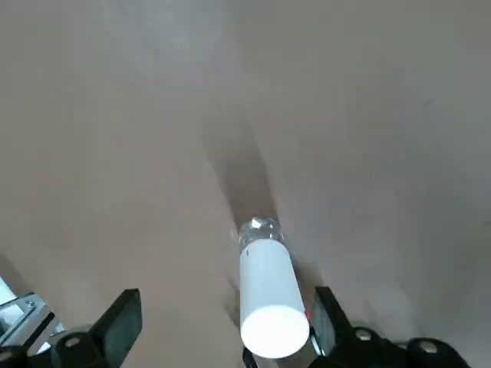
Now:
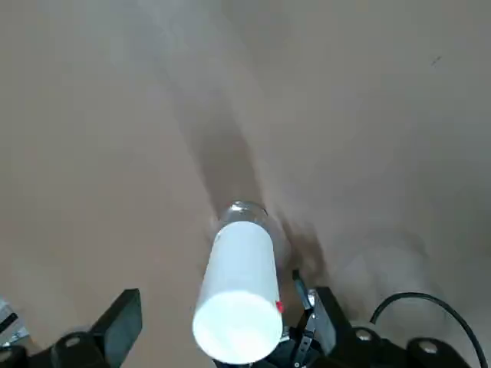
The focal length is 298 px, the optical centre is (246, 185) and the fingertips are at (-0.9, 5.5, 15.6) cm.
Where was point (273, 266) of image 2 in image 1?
[295, 279]
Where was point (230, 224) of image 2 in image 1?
[255, 241]
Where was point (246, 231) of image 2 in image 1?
[271, 249]
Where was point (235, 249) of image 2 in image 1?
[265, 266]
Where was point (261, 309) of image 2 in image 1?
[293, 318]
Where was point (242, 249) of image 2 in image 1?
[271, 266]
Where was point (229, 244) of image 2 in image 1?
[259, 261]
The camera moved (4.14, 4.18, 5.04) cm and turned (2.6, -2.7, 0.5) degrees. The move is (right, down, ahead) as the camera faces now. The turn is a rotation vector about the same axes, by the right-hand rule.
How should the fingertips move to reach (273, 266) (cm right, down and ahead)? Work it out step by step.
In image 1: (295, 279)
Lens distortion: small
Corrected for the turn = (295, 279) rotated by (-2.6, 2.7, -0.5) degrees = (311, 295)
Shift in x = 311 - 273 = 38 px
Pixels from centre = 311 - 246 = 65 px
Depth = (focal length * move right - pixels from centre * move ahead) / shift = (298 * 4.14 - 65 * 5.04) / 38 = (1233.72 - 327.6) / 38 = 906.12 / 38 = 23.8 cm
Right of the camera = (x - centre x) * depth / focal length = (273 - 246) * 23.8 / 298 = 2.2 cm
Down from the camera = (y - centre y) * depth / focal length = (266 - 185) * 23.8 / 298 = 6.5 cm
Offset = (right, down, depth) - fingertips = (2.2, 6.5, 23.8) - (-0.9, 5.5, 15.6) = (3.1, 1.0, 8.2) cm
Is that point where the fingertips would close? no
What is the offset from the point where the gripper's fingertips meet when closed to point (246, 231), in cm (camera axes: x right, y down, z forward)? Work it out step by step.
In image 1: (271, 249)
Lens distortion: small
Corrected for the turn = (271, 249) rotated by (-2.6, 2.7, -0.5) degrees = (286, 263)
Shift in x = 286 - 246 = 40 px
Pixels from centre = 286 - 246 = 40 px
Depth = (focal length * move right - pixels from centre * move ahead) / shift = (298 * 4.14 - 40 * 5.04) / 40 = (1233.72 - 201.6) / 40 = 1032.12 / 40 = 25.8 cm
Right of the camera = (x - centre x) * depth / focal length = (246 - 246) * 25.8 / 298 = 0.0 cm
Down from the camera = (y - centre y) * depth / focal length = (231 - 185) * 25.8 / 298 = 4.0 cm
Offset = (right, down, depth) - fingertips = (0.0, 4.0, 25.8) - (-0.9, 5.5, 15.6) = (0.9, -1.5, 10.2) cm
Is that point where the fingertips would close? no
